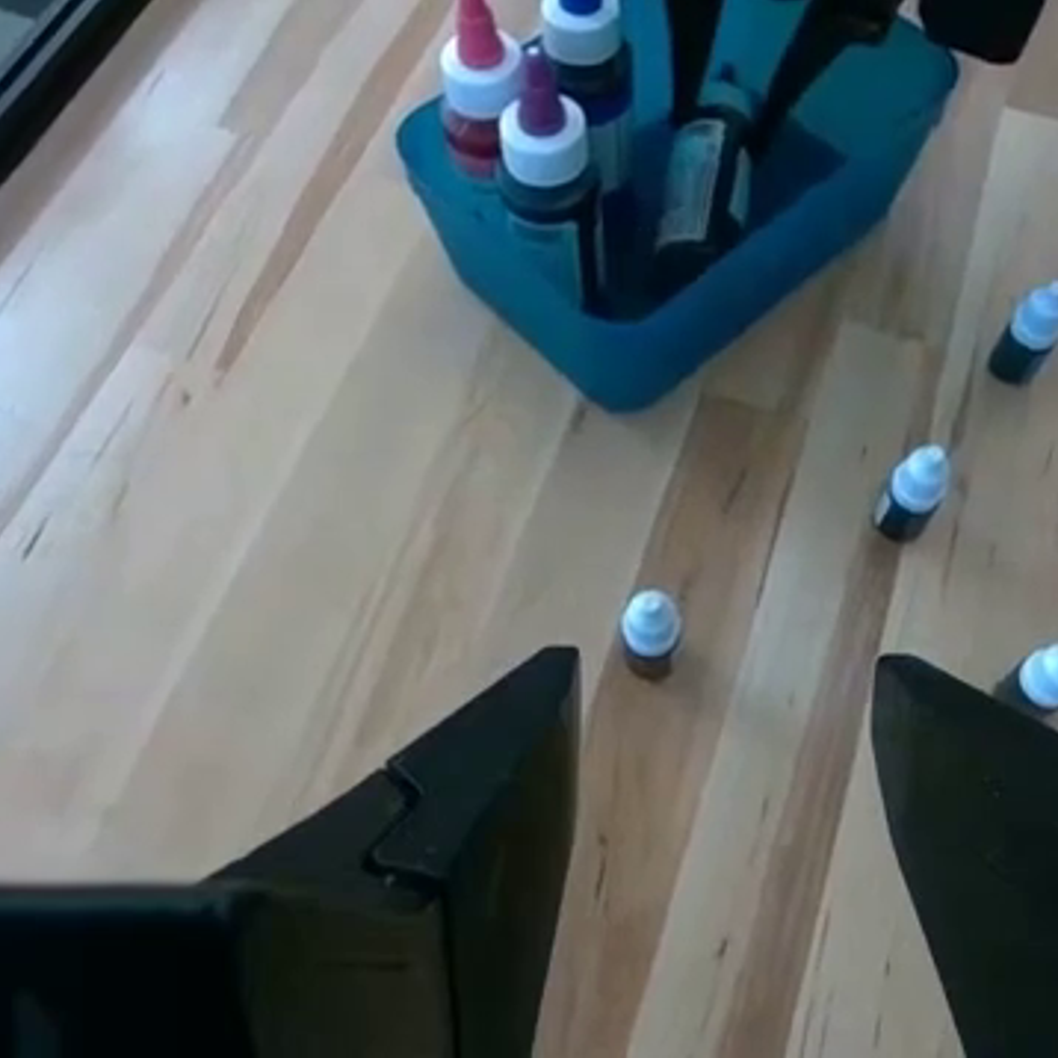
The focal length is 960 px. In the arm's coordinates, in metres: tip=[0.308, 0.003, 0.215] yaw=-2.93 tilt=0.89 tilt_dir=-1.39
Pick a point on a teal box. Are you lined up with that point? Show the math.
Teal box: at (876, 72)
Spot straight below the gripper: (670, 948)
Offset right in the image ≈ 0.080 m
Offset up in the image ≈ 0.305 m
Image right, in the arm's axes = (cos(yaw), sin(yaw)) = (cos(-2.93), sin(-2.93)) = (-0.978, -0.210)
Image up, in the arm's axes = (-sin(yaw), cos(yaw)) = (0.210, -0.978)
Move = offset right × image right + offset up × image up = 0.080 × (-0.978, -0.210) + 0.305 × (0.210, -0.978) = (-0.014, -0.315) m
Goal = tip + move = (0.308, 0.003) + (-0.014, -0.315) = (0.294, -0.312) m
Distance to move = √((-0.014)² + (-0.315)²) = 0.315 m
Lined up (within 0.02 m)? 0.315 ≥ 0.02, so no
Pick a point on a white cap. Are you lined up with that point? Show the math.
White cap: at (1053, 672)
Spot straight below the gripper: (670, 948)
Offset right in the image ≈ 0.112 m
Offset up in the image ≈ 0.071 m
Image right, in the arm's axes = (cos(yaw), sin(yaw)) = (cos(-2.93), sin(-2.93)) = (-0.978, -0.210)
Image up, in the arm's axes = (-sin(yaw), cos(yaw)) = (0.210, -0.978)
Move = offset right × image right + offset up × image up = 0.112 × (-0.978, -0.210) + 0.071 × (0.210, -0.978) = (-0.095, -0.093) m
Goal = tip + move = (0.308, 0.003) + (-0.095, -0.093) = (0.213, -0.090) m
Distance to move = √((-0.095)² + (-0.093)²) = 0.133 m
Lined up (within 0.02 m)? 0.133 ≥ 0.02, so no
